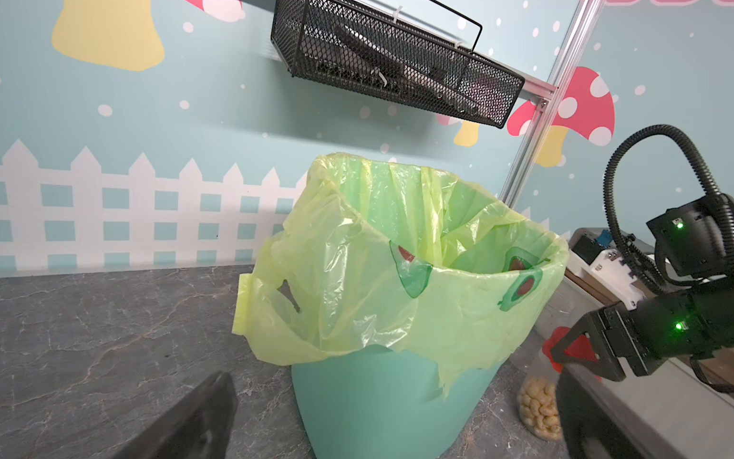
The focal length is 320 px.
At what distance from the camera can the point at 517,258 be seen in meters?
0.331

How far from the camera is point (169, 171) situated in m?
0.505

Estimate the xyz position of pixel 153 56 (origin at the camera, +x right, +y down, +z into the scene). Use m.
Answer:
(-0.278, -0.215, 0.433)

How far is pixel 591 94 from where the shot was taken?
2.274ft

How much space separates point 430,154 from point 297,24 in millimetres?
435

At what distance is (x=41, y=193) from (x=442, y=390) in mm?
550

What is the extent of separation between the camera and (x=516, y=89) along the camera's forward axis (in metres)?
0.493

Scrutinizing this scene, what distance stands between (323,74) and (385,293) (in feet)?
0.877

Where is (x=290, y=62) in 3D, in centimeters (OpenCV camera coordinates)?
(-8.5, -17.8, 36.2)

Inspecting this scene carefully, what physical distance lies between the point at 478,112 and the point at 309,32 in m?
0.292

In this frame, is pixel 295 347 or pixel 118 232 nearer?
pixel 295 347

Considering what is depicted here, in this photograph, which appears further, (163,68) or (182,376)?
(163,68)

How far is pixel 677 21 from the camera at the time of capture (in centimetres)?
55.3

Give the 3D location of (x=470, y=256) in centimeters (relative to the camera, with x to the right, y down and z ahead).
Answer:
(12.7, 3.0, 38.0)

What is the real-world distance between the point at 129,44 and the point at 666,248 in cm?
63.5

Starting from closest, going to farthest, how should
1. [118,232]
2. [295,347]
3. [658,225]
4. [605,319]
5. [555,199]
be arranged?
[295,347], [658,225], [605,319], [118,232], [555,199]

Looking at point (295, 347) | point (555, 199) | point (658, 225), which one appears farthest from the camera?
point (555, 199)

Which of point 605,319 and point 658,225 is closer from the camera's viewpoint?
point 658,225

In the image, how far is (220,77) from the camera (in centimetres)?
47.5

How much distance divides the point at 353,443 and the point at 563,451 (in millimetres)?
317

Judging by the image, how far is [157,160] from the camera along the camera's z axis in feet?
1.613

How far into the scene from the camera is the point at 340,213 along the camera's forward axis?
234 millimetres

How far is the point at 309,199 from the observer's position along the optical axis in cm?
27.5
